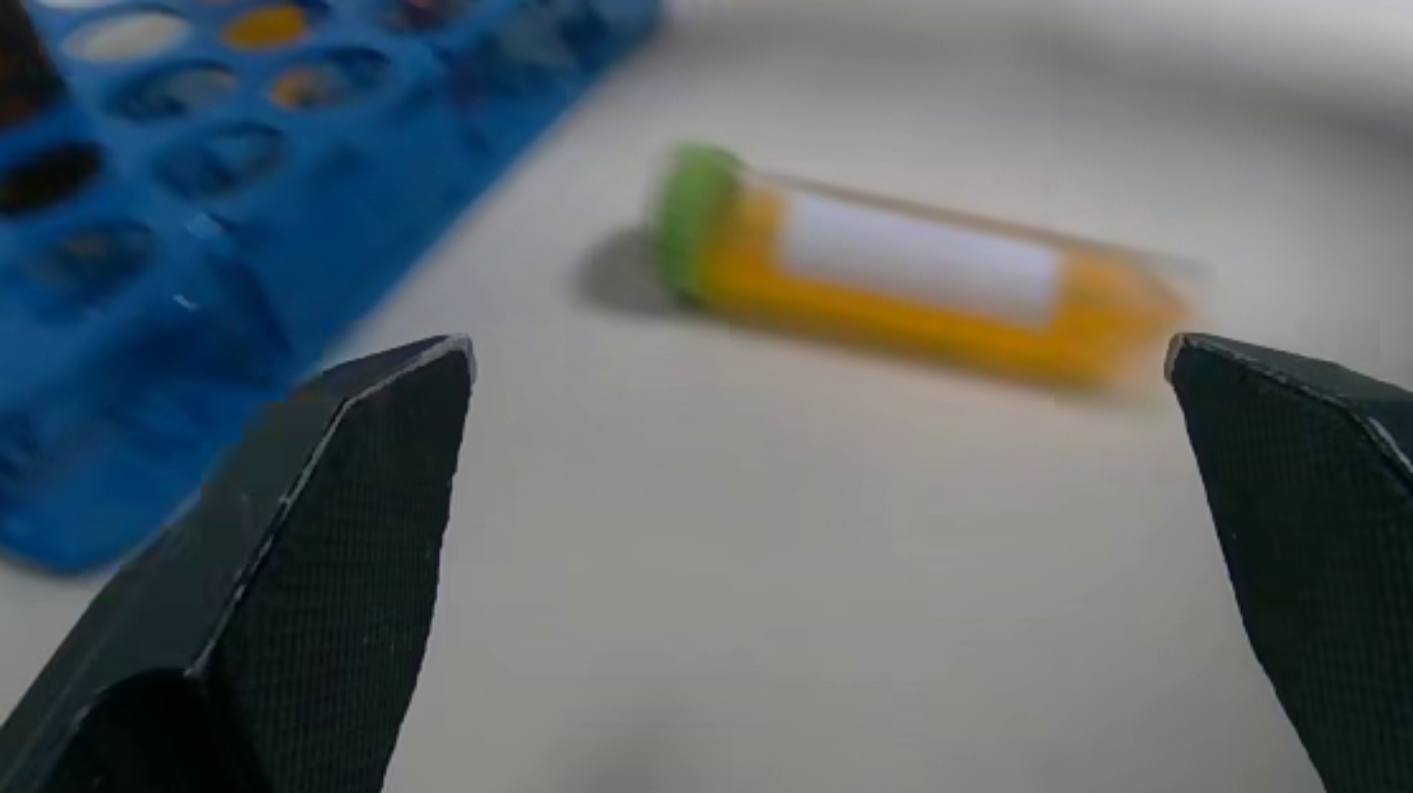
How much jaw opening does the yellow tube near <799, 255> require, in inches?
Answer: 1.2 in
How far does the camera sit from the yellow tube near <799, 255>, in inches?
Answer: 8.4 in
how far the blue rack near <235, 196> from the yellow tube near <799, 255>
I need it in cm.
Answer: 11.3 cm
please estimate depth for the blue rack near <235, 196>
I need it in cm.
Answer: 19.7 cm
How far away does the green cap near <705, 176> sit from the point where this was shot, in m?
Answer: 0.220 m
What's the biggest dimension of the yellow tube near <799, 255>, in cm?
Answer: 10.8 cm
